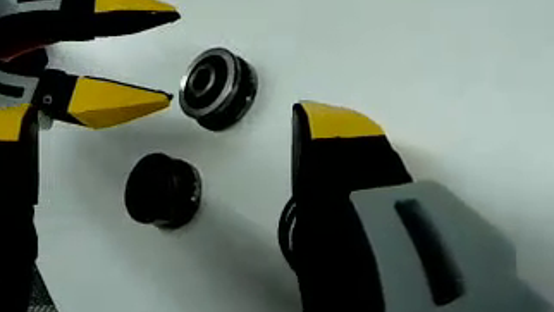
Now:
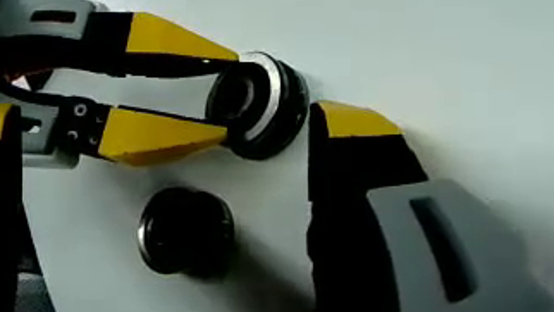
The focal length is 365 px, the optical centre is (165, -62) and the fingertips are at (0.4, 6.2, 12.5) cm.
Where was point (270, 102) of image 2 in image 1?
[226, 85]
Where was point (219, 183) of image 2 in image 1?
[190, 151]
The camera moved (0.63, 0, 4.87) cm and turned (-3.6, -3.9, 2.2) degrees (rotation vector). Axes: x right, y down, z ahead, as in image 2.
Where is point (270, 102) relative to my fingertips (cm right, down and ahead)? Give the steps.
Same point in image 1: (226, 85)
Lens distortion: too large to triangulate
Estimated depth ≈ 11.8 cm
Right of the camera ≈ 3.8 cm
Down from the camera ≈ 5.9 cm
Offset = (right, down, depth) − fingertips = (3.8, 5.9, 11.8) − (0.4, 6.2, 12.5) = (3.4, -0.3, -0.7) cm
Between the fingers? maybe
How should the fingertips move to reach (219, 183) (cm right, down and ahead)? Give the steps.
Same point in image 1: (190, 151)
Lens distortion: too large to triangulate
Estimated depth ≈ 13.2 cm
Right of the camera ≈ 2.3 cm
Down from the camera ≈ 10.7 cm
Offset = (right, down, depth) − fingertips = (2.3, 10.7, 13.2) − (0.4, 6.2, 12.5) = (1.9, 4.5, 0.7) cm
Between the fingers? no
